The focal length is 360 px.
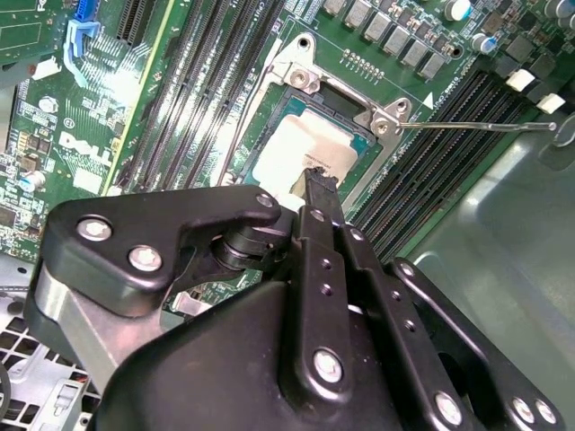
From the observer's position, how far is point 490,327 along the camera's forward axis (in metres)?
0.155

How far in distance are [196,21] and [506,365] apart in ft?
0.541

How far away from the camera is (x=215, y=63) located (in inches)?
6.22

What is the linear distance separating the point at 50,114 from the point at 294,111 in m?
0.117

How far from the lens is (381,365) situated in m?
0.079

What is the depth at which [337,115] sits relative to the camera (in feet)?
0.557

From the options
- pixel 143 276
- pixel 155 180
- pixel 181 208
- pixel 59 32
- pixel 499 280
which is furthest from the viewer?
pixel 155 180

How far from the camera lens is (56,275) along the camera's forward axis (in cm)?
6.8

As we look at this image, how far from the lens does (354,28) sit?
15.3 cm

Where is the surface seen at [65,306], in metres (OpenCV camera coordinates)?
(-0.044, 0.018, 0.069)

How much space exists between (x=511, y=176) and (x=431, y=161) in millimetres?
43

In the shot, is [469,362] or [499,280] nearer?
[469,362]

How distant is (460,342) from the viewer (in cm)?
9.8

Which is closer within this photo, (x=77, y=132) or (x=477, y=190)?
(x=77, y=132)

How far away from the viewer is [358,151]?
178 millimetres

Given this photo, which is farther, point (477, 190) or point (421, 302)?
point (477, 190)

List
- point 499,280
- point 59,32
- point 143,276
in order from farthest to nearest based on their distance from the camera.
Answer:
point 499,280, point 59,32, point 143,276

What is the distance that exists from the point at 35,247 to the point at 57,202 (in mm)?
39

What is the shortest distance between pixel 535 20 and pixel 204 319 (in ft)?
0.603

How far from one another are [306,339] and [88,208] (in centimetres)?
5.2

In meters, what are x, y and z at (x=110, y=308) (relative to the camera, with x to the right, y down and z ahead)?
(-0.033, 0.018, 0.067)

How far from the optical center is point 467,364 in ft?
0.311

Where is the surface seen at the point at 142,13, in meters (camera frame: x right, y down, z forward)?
(-0.057, -0.079, 0.140)
